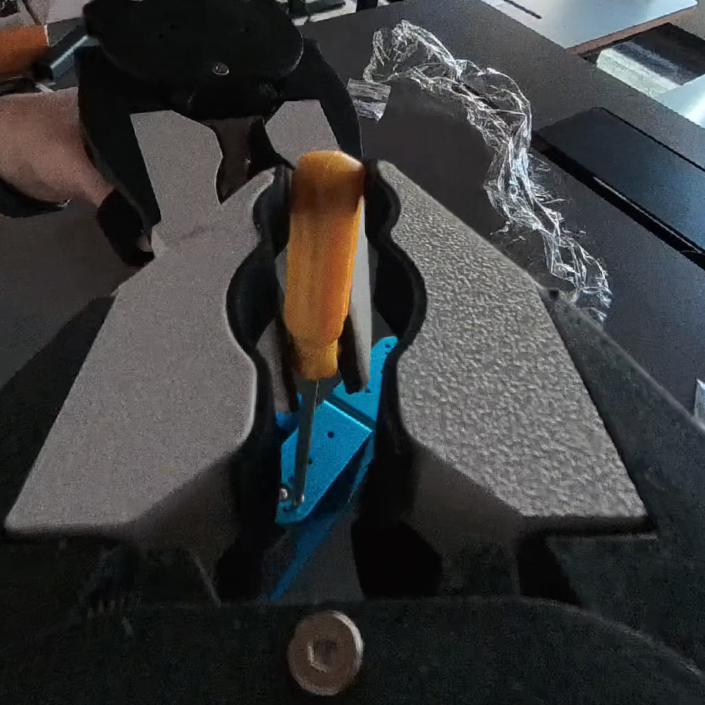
**Question:** Taking the blue assembly at pixel (333, 443) as the reference, how far behind it is the spot at pixel (470, 187) in depth? Give it in millimeters. Answer in a sentence.
**Answer:** The spot at pixel (470, 187) is 225 mm farther back.

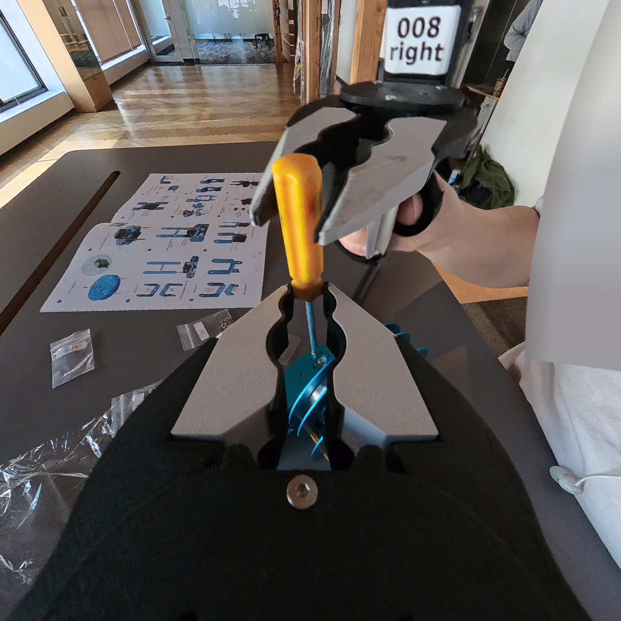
**Question:** Taking the screw at pixel (321, 360) as the reference, how far behind it is the open instruction sheet at pixel (161, 262) in depth? Give it in millimeters. Answer in a sentence.
**Answer:** The open instruction sheet at pixel (161, 262) is 190 mm farther back.

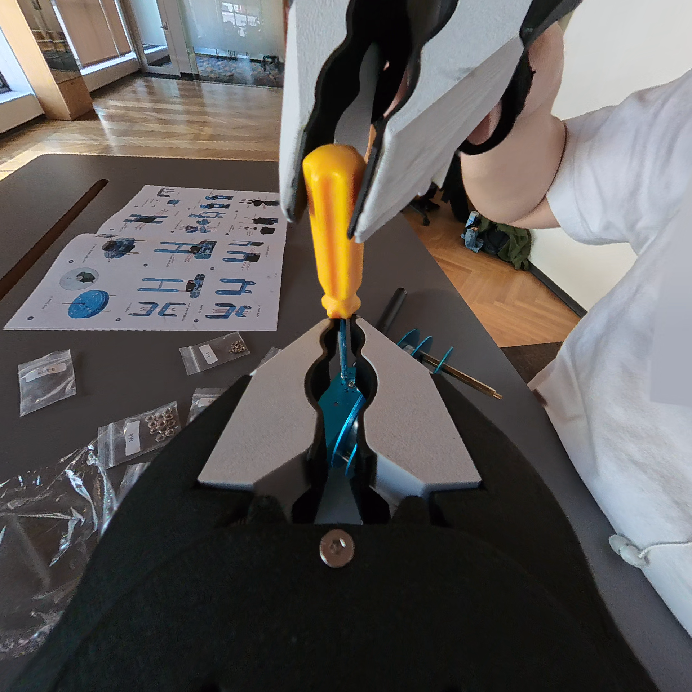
**Question:** Taking the printed instruction sheet at pixel (168, 269) as the reference, how far behind it is the spot at pixel (3, 121) in depth? Give it in millimeters. Answer in a sentence.
**Answer:** The spot at pixel (3, 121) is 3277 mm farther back.

